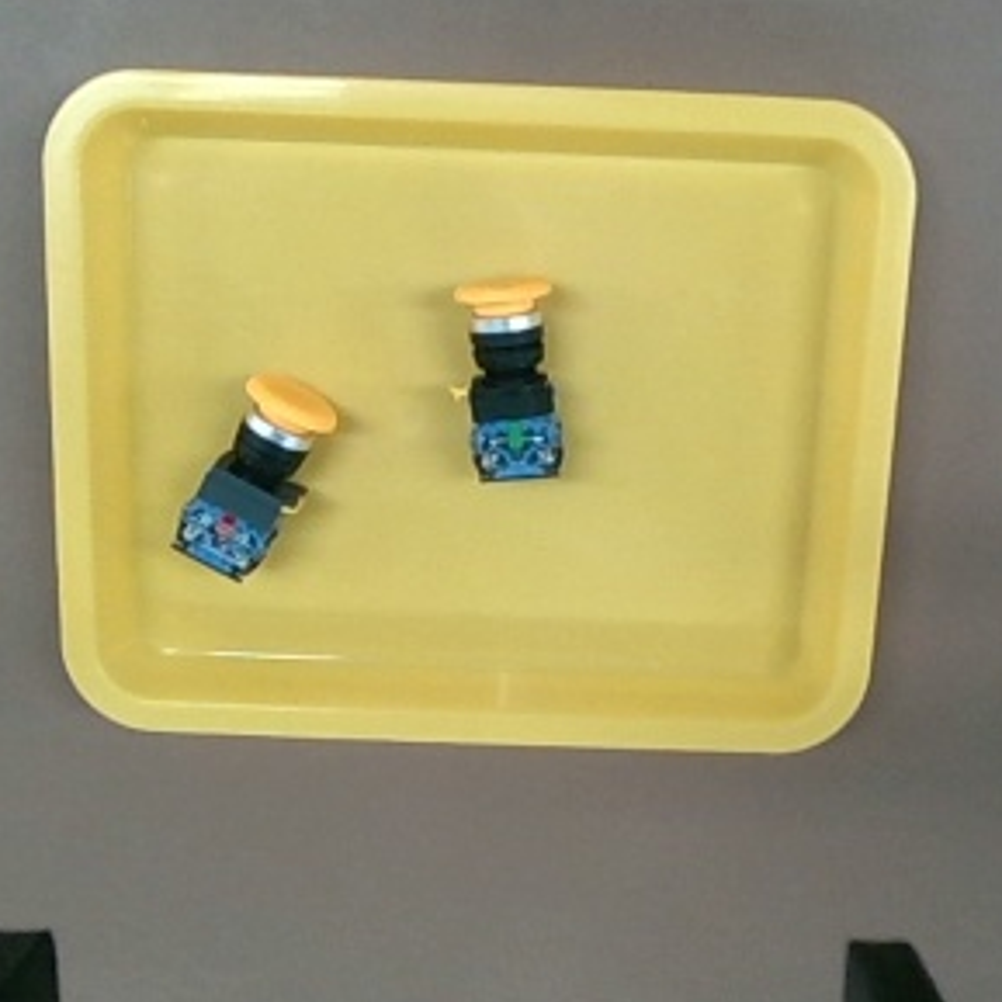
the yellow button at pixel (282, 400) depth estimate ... 0.527 m
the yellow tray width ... 0.332 m
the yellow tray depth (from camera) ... 0.577 m
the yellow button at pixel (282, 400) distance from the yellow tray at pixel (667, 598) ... 0.182 m
